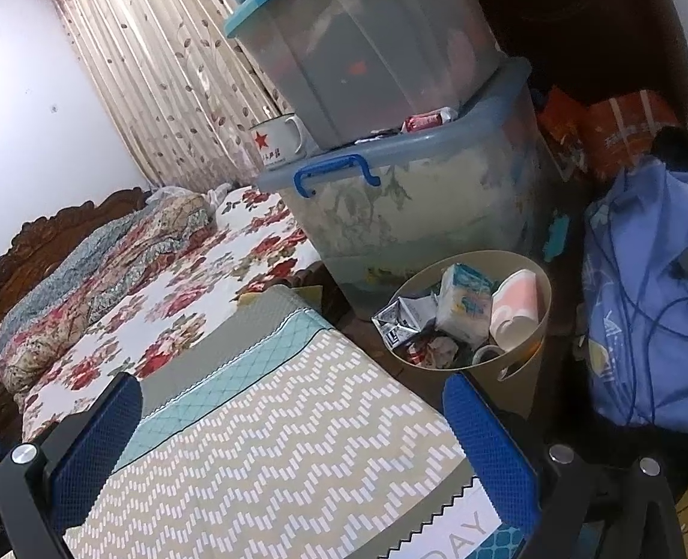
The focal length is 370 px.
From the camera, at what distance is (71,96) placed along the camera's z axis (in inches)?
74.02

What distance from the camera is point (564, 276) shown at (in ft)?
2.246

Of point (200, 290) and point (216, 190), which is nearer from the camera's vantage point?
point (200, 290)

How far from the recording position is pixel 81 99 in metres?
1.942

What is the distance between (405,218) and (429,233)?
44 millimetres

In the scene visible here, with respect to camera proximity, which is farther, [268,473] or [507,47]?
[507,47]

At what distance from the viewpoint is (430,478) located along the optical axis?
25.6 cm

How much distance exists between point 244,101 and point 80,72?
1725 millimetres

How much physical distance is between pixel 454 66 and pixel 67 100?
2.713 m

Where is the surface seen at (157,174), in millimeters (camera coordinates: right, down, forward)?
(-1269, -735, 2247)

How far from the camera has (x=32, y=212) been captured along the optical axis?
1766 mm

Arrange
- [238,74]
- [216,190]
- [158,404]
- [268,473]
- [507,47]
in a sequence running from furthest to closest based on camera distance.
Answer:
[216,190], [238,74], [507,47], [158,404], [268,473]

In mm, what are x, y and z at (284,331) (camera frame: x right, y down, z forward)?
(-87, 77, 544)

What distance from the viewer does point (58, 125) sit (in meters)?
1.847

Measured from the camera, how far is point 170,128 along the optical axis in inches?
71.22

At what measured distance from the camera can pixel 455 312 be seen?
418 mm

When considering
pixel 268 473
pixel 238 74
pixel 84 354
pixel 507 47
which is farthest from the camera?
pixel 238 74

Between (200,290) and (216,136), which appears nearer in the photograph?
(200,290)

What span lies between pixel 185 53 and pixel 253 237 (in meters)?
1.025

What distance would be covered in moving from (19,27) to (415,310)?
329.1 cm

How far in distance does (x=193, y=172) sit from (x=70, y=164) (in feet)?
3.330

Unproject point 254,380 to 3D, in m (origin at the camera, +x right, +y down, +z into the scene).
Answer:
(-0.116, 0.135, 0.466)

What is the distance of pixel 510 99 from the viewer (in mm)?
489
